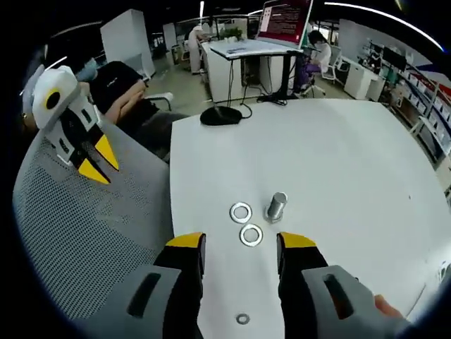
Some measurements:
1. If you crop this photo a little at a time from the top edge, which of the black mouse or the washer near column 242, row 220 gets cut off first? Format: JSON
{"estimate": "the black mouse"}
2. If objects were handed over in order from the top of the image to the bottom, which of the black mouse or the washer near column 242, row 220 would be handed over last? Format: JSON
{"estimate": "the washer"}
3. If the rule is 'grab the washer near column 242, row 220 unless it is closer to the camera than the black mouse', should the washer near column 242, row 220 be grabbed? Format: JSON
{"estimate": "no"}
4. Moving straight at a fixed speed, which of the black mouse or the washer near column 242, row 220 would take the camera more seconds to touch? Format: JSON
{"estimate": "the black mouse"}
